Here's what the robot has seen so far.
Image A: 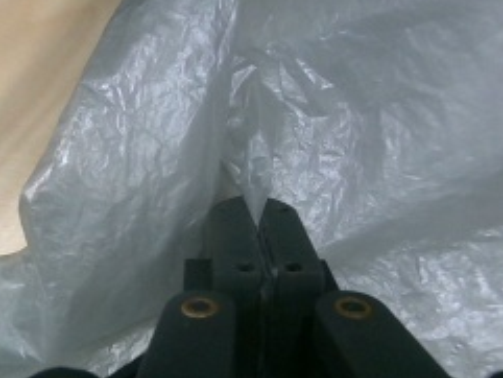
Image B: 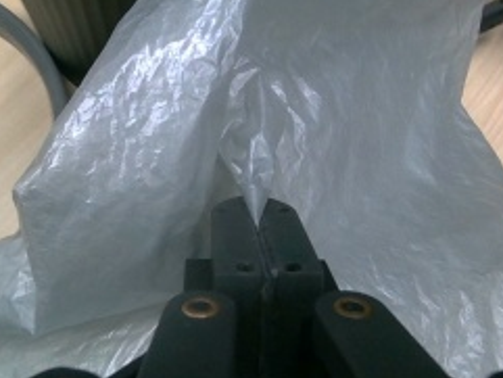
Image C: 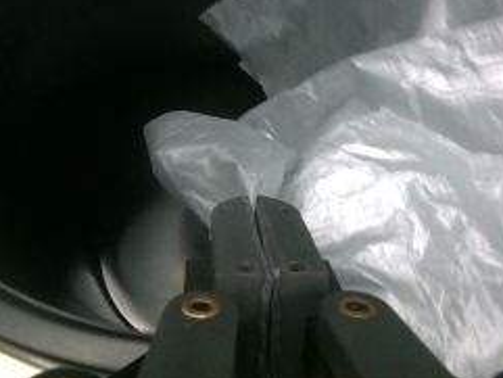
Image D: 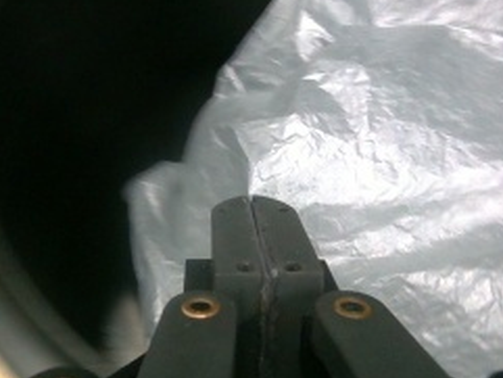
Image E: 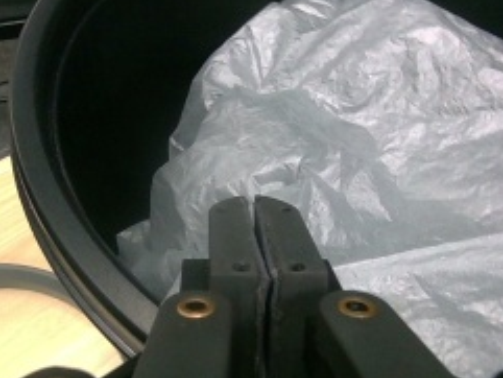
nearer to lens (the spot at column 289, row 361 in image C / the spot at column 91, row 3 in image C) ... the spot at column 289, row 361 in image C
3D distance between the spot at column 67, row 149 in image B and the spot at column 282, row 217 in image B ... 5 centimeters
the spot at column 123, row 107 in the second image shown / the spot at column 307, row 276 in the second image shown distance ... 6 centimeters
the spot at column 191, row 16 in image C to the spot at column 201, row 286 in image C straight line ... 20 centimeters
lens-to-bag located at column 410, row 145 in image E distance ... 17 centimeters
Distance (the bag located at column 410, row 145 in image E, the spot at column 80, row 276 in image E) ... 12 centimeters
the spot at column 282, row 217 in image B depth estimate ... 11 centimeters
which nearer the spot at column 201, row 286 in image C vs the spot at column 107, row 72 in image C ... the spot at column 201, row 286 in image C
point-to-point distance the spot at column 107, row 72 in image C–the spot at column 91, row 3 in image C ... 4 centimeters
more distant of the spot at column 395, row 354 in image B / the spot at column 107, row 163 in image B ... the spot at column 107, row 163 in image B
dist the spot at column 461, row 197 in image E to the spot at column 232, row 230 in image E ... 8 centimeters
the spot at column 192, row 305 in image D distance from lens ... 7 centimeters
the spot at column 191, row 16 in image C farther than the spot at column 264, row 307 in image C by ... 17 centimeters
